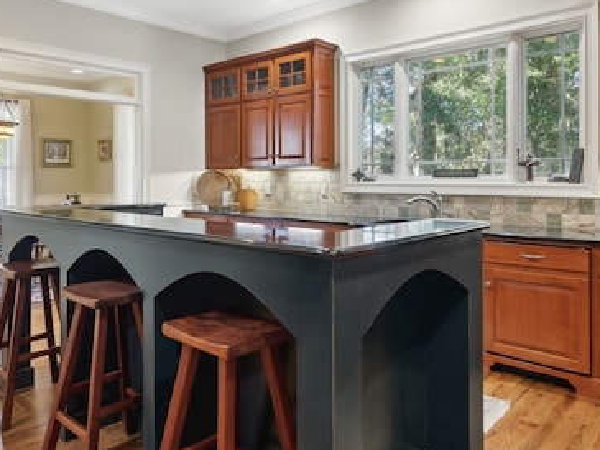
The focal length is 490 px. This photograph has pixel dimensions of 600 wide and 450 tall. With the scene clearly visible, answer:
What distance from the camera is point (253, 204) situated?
213 inches

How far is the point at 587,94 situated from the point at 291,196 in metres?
2.85

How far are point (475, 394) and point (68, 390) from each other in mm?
1676

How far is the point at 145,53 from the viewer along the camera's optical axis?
498 cm

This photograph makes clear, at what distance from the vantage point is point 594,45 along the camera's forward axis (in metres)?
3.06

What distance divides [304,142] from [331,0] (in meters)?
1.37

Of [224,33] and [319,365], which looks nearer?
[319,365]

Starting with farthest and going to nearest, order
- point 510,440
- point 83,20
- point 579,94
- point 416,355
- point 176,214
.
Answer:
1. point 176,214
2. point 83,20
3. point 579,94
4. point 510,440
5. point 416,355

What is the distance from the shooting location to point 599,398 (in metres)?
2.78

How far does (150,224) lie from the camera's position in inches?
76.4

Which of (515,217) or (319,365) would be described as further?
(515,217)

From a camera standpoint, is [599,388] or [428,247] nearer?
[428,247]

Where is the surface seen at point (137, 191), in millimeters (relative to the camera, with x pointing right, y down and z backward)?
(-1718, -369, -5195)

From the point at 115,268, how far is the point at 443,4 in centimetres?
313

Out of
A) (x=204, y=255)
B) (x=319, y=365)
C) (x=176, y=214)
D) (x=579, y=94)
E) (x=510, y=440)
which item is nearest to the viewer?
(x=319, y=365)

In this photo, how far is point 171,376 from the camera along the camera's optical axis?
1952 millimetres

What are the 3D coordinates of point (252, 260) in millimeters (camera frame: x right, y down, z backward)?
(-145, 103, -1510)

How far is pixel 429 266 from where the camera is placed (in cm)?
170

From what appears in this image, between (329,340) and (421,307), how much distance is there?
0.76m

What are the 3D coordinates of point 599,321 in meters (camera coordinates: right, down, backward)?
(1.64, 0.52, -2.73)

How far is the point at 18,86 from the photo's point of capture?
4.18 metres

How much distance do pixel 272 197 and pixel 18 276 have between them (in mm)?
3002

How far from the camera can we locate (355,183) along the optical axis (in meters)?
4.47
